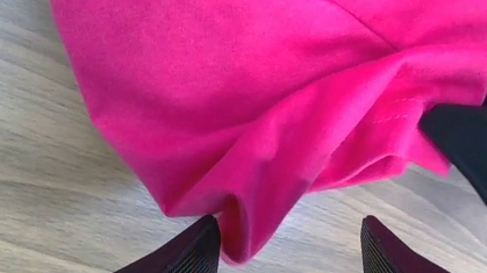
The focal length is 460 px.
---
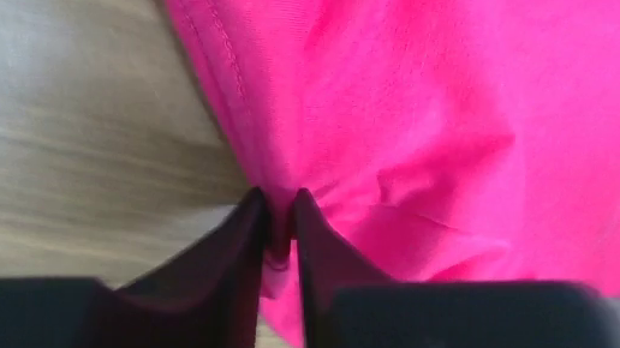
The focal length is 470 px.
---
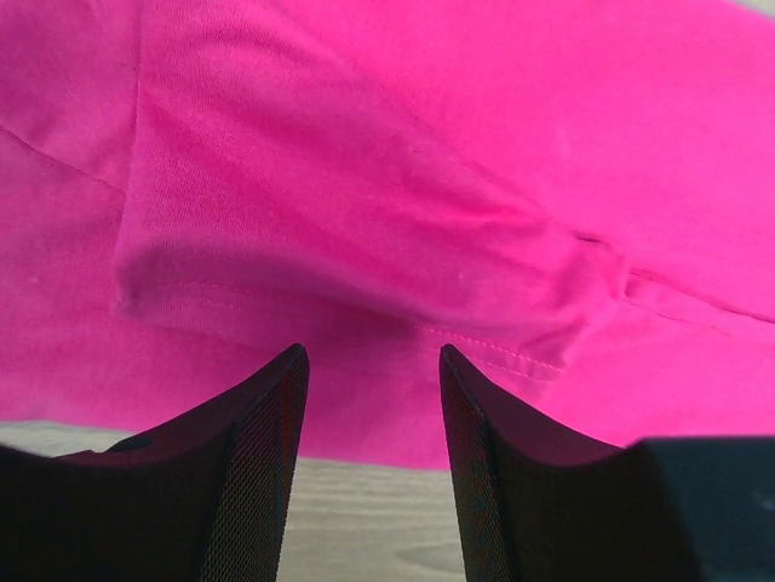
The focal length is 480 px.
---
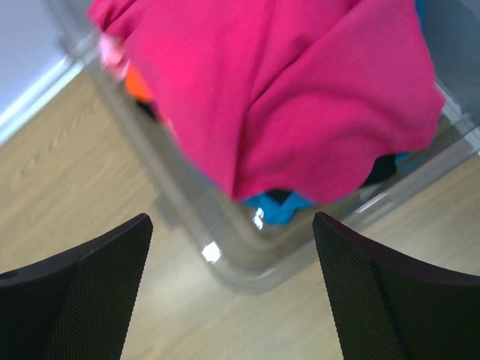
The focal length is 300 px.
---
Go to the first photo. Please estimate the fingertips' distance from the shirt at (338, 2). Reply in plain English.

3.0 inches away.

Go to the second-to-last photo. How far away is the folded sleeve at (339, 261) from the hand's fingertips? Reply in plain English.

It's 1.2 inches.

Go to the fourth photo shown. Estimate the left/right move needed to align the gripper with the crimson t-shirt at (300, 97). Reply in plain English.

Estimate: 1.7 inches right.

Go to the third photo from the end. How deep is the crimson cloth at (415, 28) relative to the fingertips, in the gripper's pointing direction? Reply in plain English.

About 1.4 inches along the axis.

